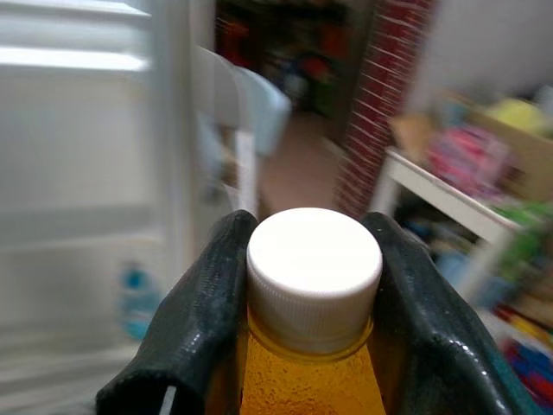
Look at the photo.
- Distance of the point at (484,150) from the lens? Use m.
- Around 1.041 m.
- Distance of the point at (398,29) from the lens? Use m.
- Around 1.145 m.
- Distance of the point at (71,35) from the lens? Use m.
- Around 0.312 m.
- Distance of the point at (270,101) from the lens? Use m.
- Around 0.966 m.
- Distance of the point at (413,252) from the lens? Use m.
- Around 0.071 m.
